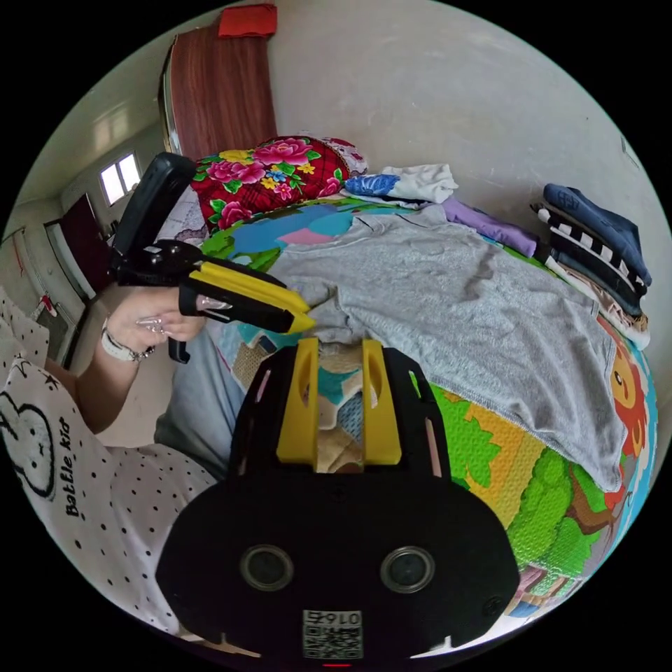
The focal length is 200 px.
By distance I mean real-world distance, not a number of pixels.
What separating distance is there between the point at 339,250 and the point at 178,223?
628 mm

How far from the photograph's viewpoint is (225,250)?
1.634 feet

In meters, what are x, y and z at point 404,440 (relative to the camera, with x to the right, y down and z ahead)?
(0.024, 0.035, 0.063)

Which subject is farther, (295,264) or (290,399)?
(295,264)

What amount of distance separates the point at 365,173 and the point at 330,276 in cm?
109.9

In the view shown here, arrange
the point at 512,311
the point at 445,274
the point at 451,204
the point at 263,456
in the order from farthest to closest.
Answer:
the point at 451,204 > the point at 445,274 > the point at 512,311 > the point at 263,456

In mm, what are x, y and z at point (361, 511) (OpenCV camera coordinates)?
(6, 44, 40)

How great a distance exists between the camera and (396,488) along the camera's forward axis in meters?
0.04

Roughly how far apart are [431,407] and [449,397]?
0.456 ft

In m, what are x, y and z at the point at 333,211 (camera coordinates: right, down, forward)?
(-0.017, -0.499, 0.654)

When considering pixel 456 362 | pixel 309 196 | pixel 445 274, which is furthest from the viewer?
pixel 309 196

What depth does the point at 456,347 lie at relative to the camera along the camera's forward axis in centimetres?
21.2

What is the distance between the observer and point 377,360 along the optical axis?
3.87 inches

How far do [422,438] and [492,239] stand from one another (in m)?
0.75

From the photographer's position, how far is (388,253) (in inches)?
14.67

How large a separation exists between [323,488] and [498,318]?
320 mm

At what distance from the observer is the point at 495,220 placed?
1.820 ft

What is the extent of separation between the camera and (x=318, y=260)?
0.37m

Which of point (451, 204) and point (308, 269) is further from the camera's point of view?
point (451, 204)

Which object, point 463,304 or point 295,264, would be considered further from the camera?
point 295,264

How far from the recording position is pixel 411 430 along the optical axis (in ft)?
0.22

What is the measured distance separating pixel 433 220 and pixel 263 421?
2.325ft

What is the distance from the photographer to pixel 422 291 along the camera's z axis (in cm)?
28.9
